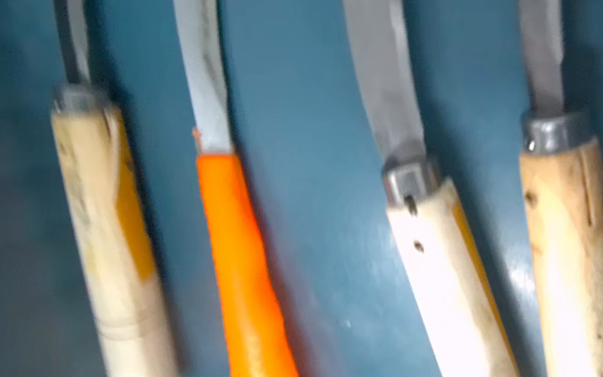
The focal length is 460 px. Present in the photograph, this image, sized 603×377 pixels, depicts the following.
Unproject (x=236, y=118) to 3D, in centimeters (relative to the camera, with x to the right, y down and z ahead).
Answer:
(-2.0, -2.3, 16.9)

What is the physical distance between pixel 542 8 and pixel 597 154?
3.6 cm

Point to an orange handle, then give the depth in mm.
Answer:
(261,346), 177 mm

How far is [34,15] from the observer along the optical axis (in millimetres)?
189

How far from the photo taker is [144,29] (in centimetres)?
17.7

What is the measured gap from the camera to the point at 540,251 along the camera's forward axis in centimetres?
10.6

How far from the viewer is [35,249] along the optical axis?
0.675 ft

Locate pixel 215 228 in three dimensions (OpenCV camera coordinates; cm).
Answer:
(-2.7, 1.3, 17.0)

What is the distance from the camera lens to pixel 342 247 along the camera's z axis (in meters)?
0.165

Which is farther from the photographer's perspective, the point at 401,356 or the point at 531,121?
the point at 401,356

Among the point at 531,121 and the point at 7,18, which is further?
the point at 7,18

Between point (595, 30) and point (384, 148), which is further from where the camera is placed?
point (384, 148)

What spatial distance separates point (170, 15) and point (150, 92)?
2.9 centimetres

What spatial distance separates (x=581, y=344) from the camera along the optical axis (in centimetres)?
10.5

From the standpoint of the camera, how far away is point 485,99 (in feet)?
0.390

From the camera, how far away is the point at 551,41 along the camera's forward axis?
0.096 m

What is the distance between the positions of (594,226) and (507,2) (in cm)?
5.8

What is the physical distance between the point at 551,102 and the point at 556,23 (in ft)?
0.058
